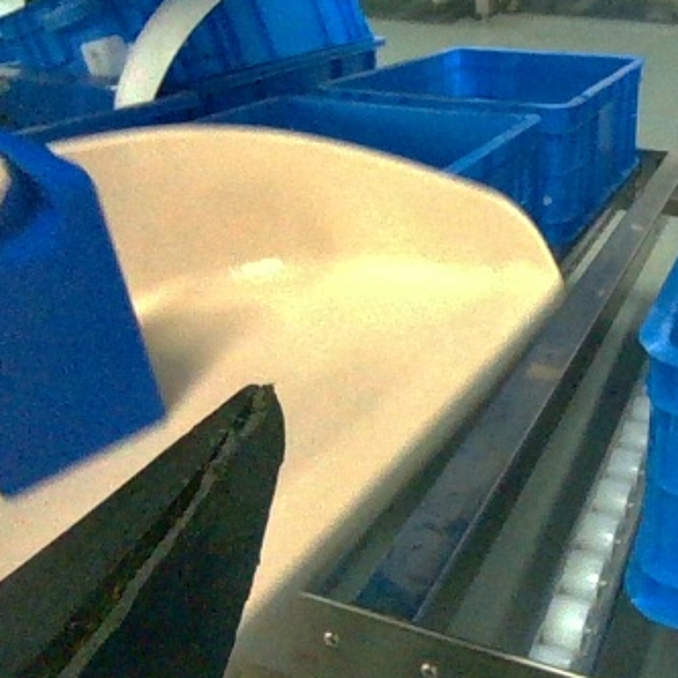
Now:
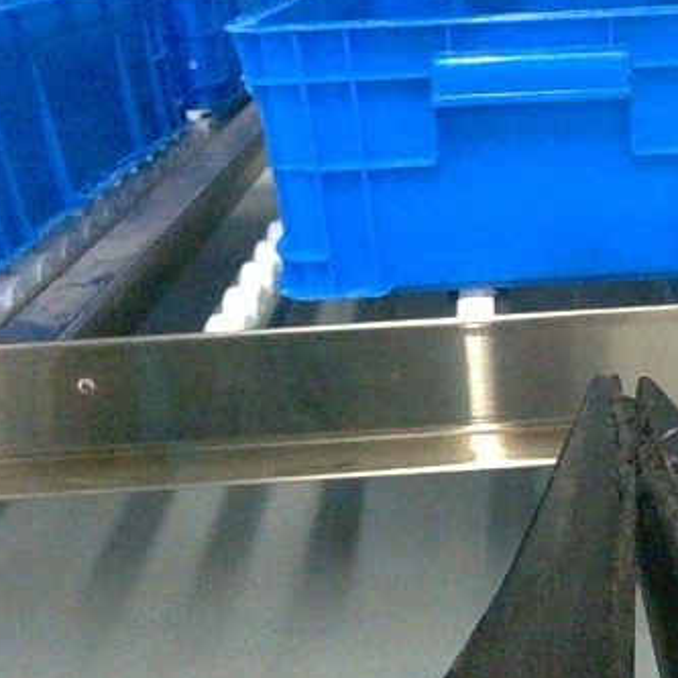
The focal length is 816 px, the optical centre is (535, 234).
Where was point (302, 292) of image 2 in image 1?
[653, 606]
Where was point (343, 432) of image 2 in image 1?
out of view
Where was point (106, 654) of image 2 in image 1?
out of view
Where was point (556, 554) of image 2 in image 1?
on the gripper
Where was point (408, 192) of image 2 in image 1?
out of view
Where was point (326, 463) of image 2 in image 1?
out of view
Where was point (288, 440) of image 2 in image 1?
out of view
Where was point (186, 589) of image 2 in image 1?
out of view
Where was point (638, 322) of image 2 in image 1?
out of view
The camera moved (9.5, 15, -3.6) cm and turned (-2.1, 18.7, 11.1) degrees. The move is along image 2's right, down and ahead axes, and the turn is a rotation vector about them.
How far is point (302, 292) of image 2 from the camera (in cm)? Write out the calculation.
In image 1: (653, 606)
Lens distortion: small
Without the rotation = (653, 606) rotated by (2.1, -18.7, -11.1) degrees = (452, 565)
Parallax in y = 565 - 292 = 273 px
Pixels from centre = 565 - 234 = 331 px
Depth = (focal length * move down - pixels from centre * move ahead) / parallax = (816 * 15 - 331 * (-3.6)) / 273 = (12240 - (-1191.6)) / 273 = 13431.6 / 273 = 49.2 cm
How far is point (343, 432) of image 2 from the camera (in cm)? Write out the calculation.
In image 1: out of view, so can't triangulate
Depth by eye: about 44.4 cm
